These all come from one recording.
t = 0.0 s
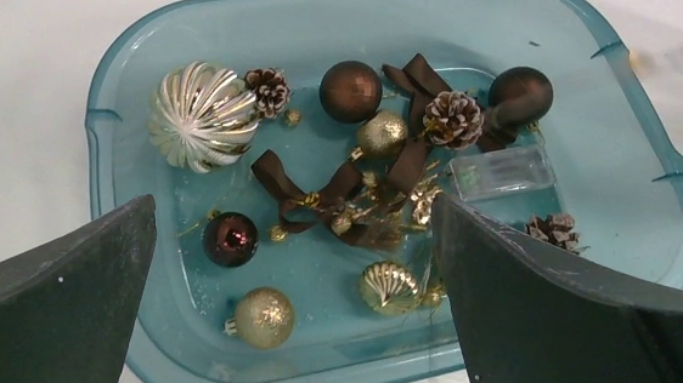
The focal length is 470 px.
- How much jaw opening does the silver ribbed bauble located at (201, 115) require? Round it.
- 0.07 meters
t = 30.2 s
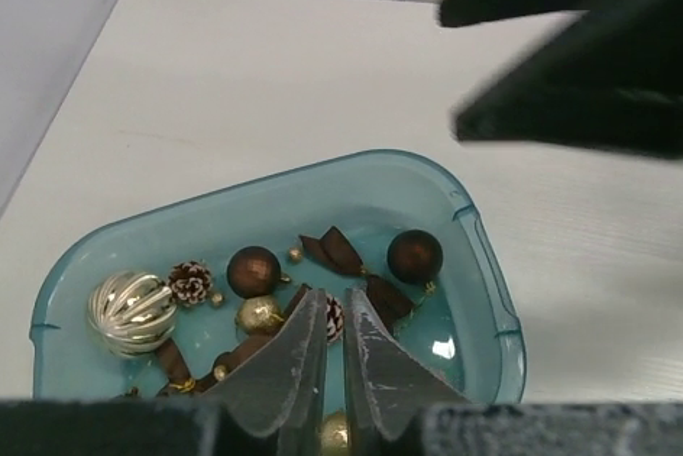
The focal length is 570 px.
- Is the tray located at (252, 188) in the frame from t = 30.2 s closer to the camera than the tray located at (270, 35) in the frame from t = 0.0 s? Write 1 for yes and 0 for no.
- 0
